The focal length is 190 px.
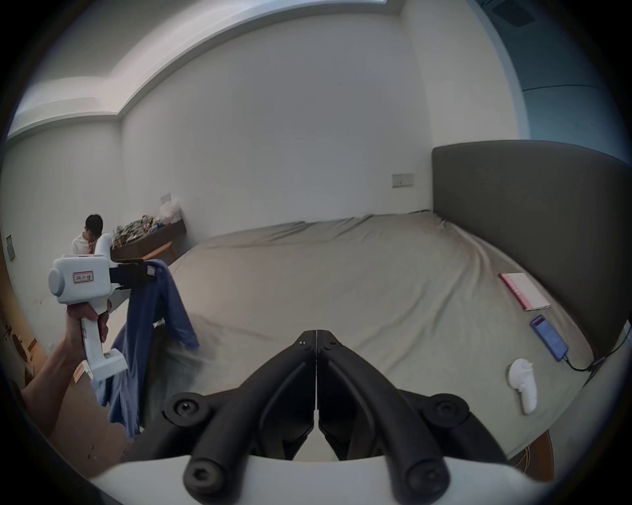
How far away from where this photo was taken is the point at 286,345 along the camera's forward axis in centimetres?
42.7

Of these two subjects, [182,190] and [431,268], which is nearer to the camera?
[431,268]

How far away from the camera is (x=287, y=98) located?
3.498 ft

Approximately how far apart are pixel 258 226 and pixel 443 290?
139.9 centimetres

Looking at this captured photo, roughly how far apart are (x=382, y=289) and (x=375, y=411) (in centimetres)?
56.5

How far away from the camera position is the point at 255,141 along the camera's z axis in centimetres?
122.6

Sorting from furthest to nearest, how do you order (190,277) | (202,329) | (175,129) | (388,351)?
(175,129) → (190,277) → (202,329) → (388,351)

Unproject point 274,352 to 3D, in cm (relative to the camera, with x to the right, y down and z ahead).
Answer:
(-10.3, 24.3, 40.9)

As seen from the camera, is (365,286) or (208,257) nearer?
(365,286)

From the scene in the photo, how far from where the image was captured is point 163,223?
1412mm

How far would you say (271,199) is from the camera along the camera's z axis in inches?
55.58

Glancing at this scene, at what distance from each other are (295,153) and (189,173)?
39.85 inches

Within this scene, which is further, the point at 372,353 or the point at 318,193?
the point at 318,193

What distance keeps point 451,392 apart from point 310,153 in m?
1.452

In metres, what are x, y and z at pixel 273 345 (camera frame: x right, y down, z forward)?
(-0.109, 0.233, 0.431)

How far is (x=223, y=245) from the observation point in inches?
50.09

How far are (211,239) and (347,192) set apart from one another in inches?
48.28

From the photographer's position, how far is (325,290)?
0.619m

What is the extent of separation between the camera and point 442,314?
1.363 ft

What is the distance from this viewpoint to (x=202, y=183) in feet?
4.575

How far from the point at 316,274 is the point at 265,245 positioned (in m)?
0.521

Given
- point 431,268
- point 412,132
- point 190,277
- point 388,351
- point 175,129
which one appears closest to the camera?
point 388,351

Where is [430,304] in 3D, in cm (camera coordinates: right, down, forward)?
(32.7, 14.7, 46.0)
